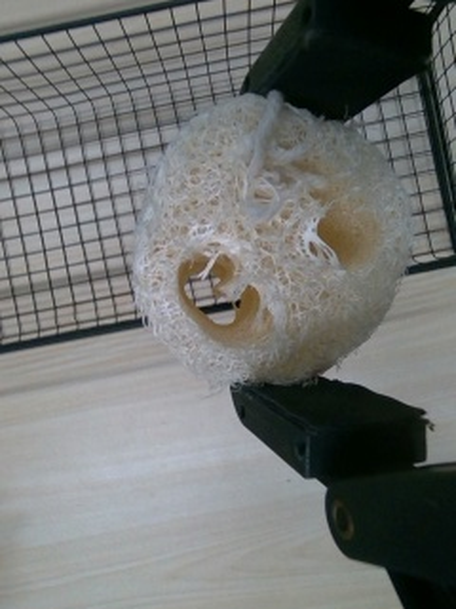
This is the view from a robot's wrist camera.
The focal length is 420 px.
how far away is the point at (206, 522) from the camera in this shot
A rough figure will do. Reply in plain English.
Close to 11 in.
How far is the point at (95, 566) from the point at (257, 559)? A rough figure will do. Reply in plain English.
It comes to 4 in.
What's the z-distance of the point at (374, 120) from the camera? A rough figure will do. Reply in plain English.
It's about 10 in away.
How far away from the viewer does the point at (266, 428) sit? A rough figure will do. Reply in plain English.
3 in.
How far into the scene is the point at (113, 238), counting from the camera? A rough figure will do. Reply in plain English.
It's roughly 11 in from the lens.
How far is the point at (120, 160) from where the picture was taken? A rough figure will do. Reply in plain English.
The point at (120, 160) sits about 11 in away.
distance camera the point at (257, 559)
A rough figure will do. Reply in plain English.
It's about 11 in away.
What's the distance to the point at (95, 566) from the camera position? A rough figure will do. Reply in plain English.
About 11 in from the camera.
